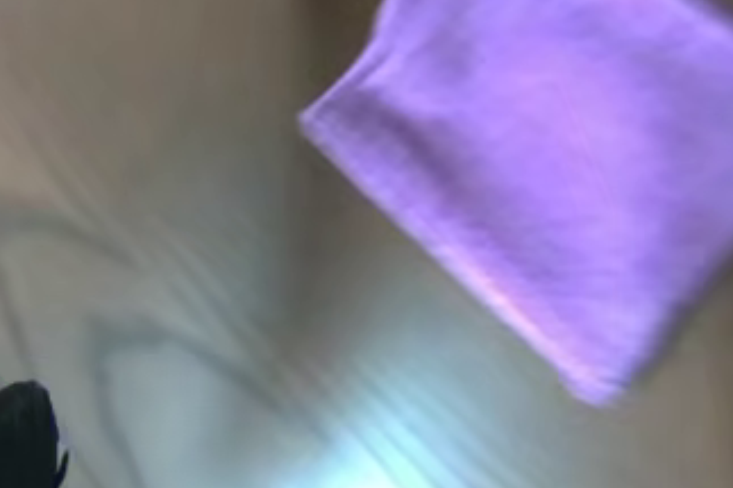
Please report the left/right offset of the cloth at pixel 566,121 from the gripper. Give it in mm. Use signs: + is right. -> 53
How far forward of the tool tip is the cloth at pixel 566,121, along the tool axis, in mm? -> 164
